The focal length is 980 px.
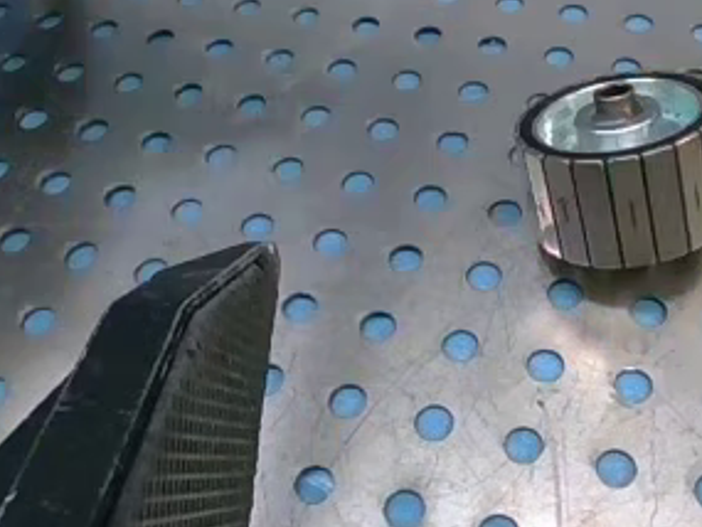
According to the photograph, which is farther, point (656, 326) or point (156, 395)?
point (656, 326)

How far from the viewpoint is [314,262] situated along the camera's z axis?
190 mm

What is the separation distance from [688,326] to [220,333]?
0.110 metres

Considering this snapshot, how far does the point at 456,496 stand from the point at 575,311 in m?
0.041

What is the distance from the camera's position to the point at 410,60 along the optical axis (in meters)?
0.219

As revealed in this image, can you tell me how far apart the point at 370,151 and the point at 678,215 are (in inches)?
2.84

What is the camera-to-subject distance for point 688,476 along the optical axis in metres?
0.153

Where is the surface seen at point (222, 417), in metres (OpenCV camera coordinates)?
(-0.011, 0.013, 0.085)

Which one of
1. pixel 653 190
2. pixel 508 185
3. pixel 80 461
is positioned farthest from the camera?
pixel 508 185

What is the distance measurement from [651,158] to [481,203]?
4.8cm

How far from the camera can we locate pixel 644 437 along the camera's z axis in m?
0.158

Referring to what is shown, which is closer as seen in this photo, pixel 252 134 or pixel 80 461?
pixel 80 461

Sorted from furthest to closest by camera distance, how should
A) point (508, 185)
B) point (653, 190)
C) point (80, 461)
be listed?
point (508, 185) > point (653, 190) > point (80, 461)

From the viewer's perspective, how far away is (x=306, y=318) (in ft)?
0.599

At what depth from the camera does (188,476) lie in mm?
76

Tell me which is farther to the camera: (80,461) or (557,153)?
(557,153)

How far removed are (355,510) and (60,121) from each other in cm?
11.8

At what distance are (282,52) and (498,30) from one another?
0.051 metres

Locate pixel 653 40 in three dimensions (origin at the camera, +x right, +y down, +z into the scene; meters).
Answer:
(0.069, -0.050, 0.210)

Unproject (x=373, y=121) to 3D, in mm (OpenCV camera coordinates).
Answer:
(5, -31, 210)

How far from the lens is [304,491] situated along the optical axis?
0.163 m

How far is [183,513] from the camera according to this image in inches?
2.92

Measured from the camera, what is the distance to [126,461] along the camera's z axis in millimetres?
66
